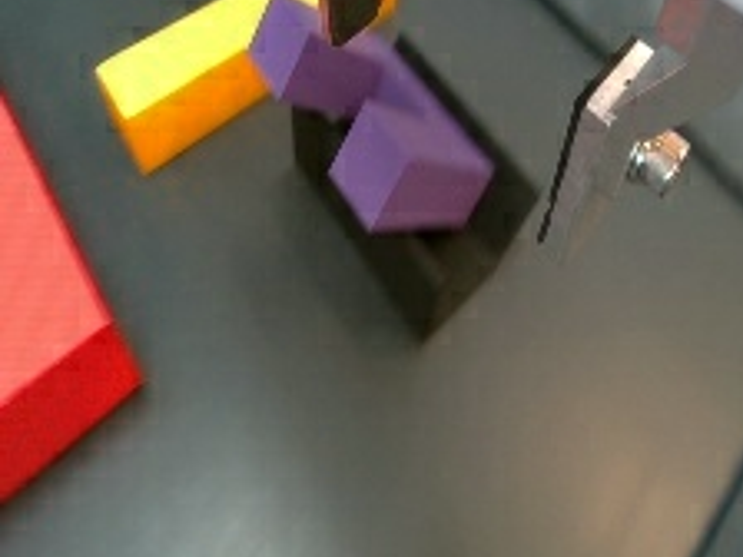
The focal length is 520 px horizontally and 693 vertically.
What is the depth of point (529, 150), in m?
0.351
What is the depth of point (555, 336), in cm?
29.1
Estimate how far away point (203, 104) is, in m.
0.306
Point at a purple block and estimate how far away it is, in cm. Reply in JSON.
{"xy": [286, 48], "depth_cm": 24.4}
